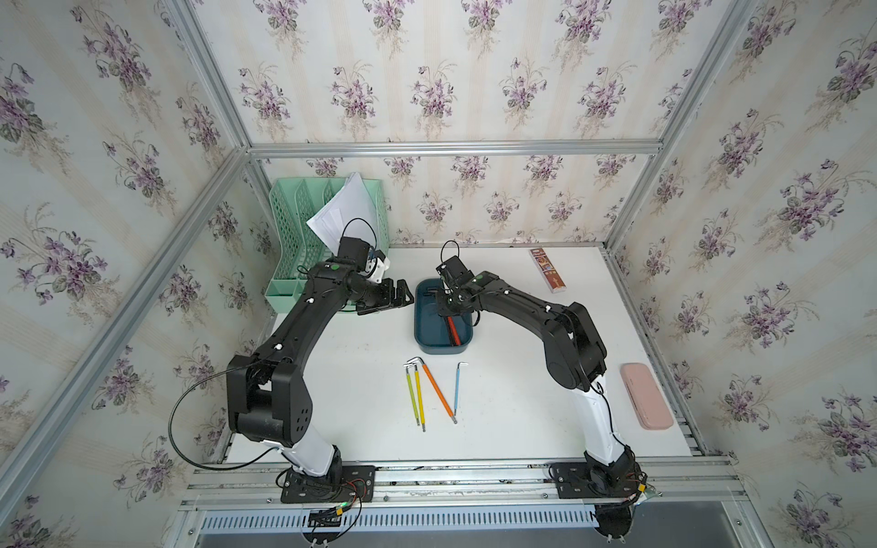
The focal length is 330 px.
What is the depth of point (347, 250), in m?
0.684
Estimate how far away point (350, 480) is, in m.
0.746
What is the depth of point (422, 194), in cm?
112.2
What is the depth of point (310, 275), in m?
0.595
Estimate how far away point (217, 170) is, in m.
0.857
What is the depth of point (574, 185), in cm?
109.5
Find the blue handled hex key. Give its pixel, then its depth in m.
(457, 371), 0.925 m
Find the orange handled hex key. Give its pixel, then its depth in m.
(426, 370), 0.922 m
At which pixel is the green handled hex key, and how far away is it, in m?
(406, 367), 0.928 m
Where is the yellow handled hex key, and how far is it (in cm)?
(419, 389), 88.8 cm
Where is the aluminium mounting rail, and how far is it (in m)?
(430, 486), 0.758 m
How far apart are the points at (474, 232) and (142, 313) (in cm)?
95.2
